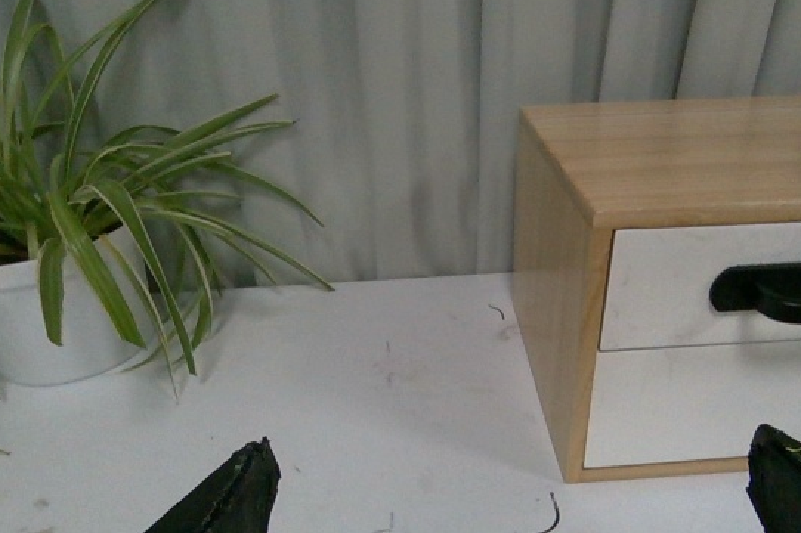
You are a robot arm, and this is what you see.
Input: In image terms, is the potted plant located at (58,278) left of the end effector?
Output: Yes
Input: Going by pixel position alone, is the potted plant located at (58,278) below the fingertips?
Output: No
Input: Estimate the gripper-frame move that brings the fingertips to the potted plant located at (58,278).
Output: 0.265 meters left, 0.109 meters down, 0.272 meters forward
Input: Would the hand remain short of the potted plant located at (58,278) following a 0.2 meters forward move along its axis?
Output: Yes
